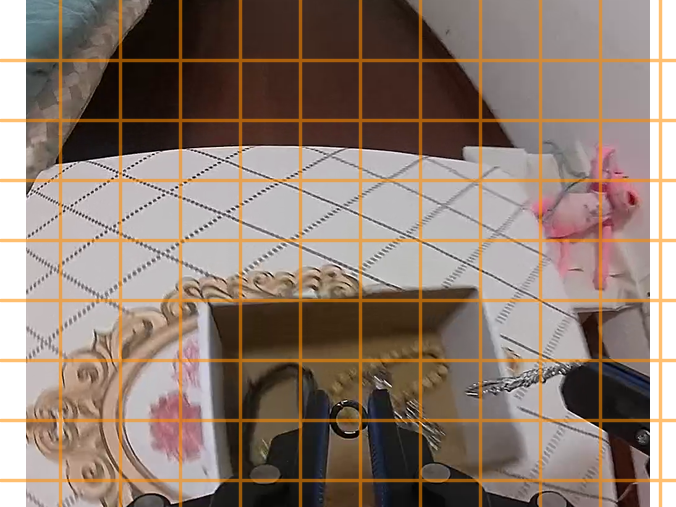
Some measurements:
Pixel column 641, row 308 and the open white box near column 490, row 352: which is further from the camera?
pixel column 641, row 308
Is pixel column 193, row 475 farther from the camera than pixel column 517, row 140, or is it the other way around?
pixel column 517, row 140
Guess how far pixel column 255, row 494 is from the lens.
6.6 cm
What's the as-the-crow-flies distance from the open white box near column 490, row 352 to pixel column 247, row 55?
138.6 cm
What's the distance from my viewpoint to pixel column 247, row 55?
125.9 cm
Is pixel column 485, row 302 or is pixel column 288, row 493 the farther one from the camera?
pixel column 485, row 302
